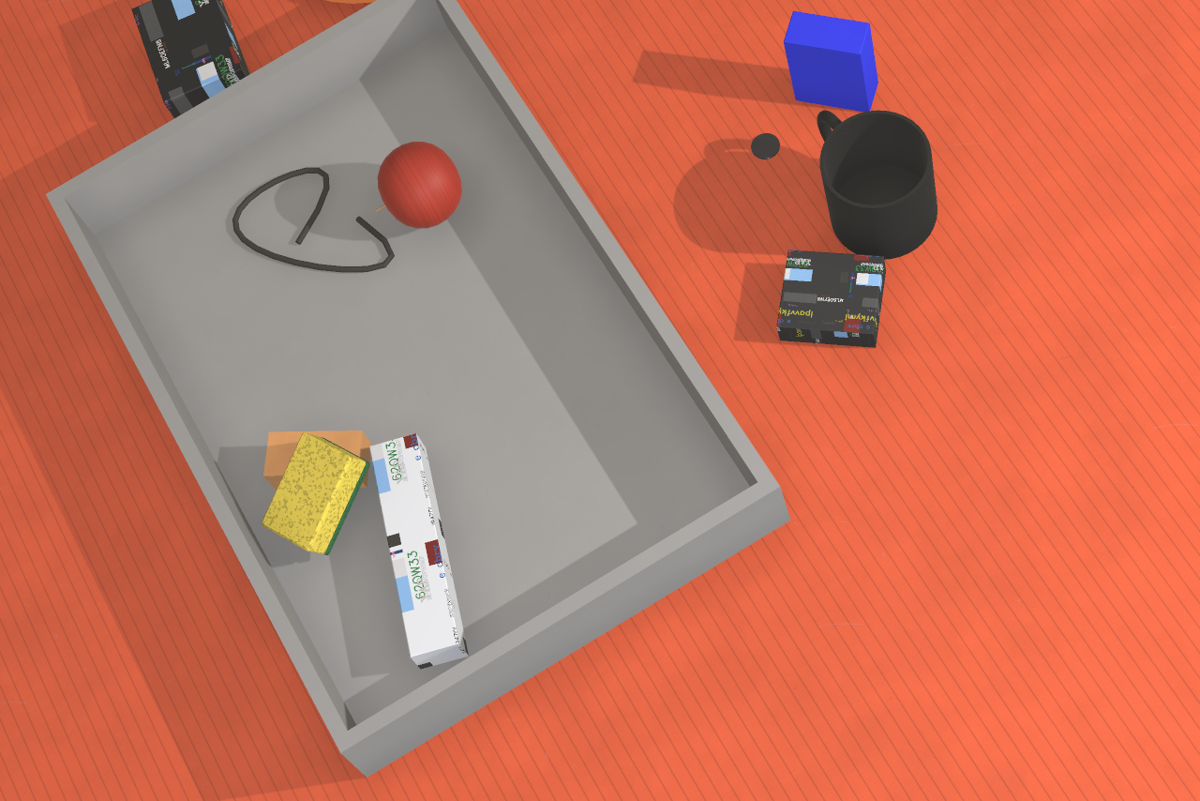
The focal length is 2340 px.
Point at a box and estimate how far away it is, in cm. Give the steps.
Location: (832, 298)
Edges: (781, 294), (881, 302)
Size in pixels = √((881 - 781)² + (302 - 294)²) = 100 px
Physical size ≈ 8.3 cm
Depth = focal length × physical size / size in pixels = 2340 × 8.3 / 100 = 194.2 cm
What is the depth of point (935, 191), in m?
1.96
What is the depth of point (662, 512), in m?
1.92
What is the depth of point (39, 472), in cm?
205.0
